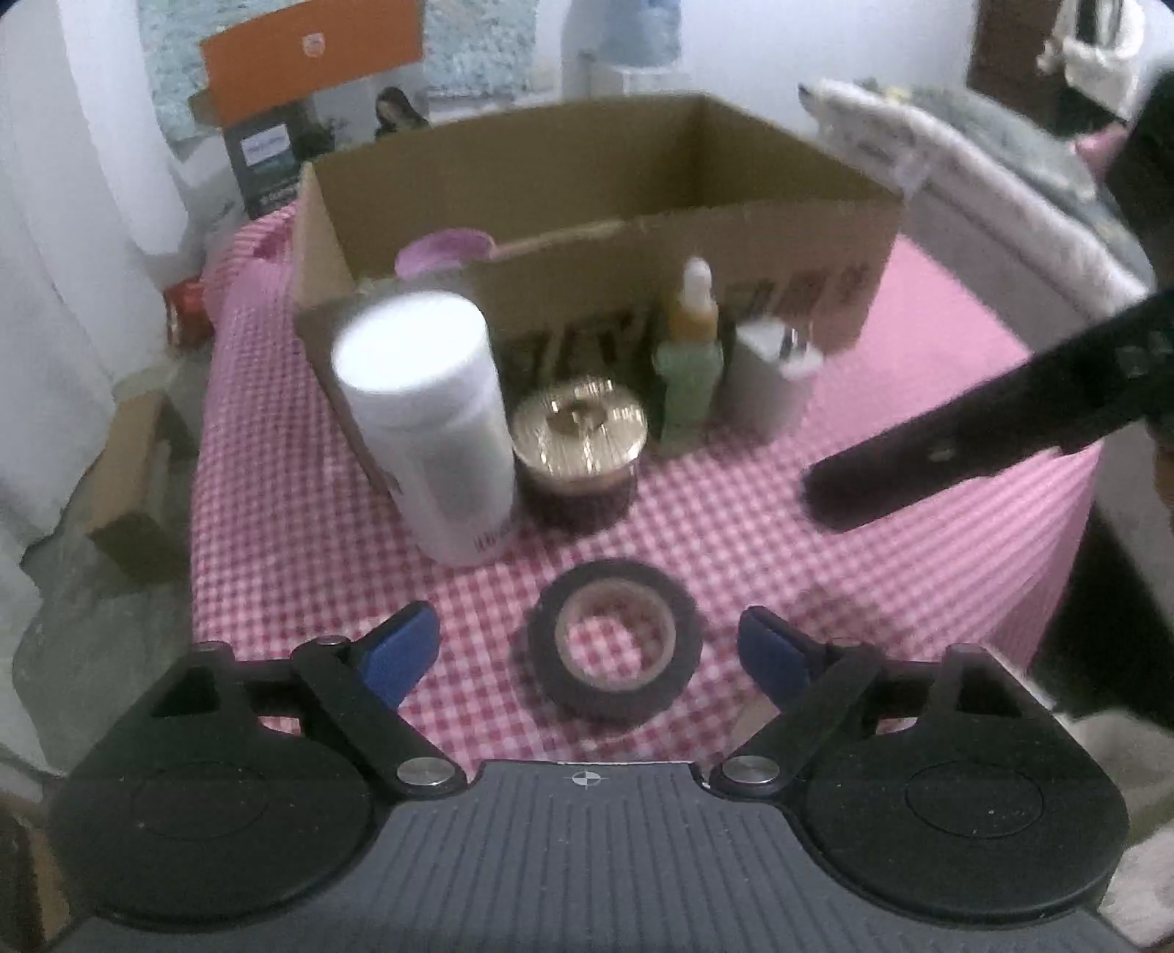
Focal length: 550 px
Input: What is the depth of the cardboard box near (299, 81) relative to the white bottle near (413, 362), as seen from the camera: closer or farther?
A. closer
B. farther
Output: B
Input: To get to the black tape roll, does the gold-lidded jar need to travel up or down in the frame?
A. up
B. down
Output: B
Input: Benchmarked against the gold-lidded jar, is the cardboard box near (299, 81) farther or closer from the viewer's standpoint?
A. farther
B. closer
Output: A
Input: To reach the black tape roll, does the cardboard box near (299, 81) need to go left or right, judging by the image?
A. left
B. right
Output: B
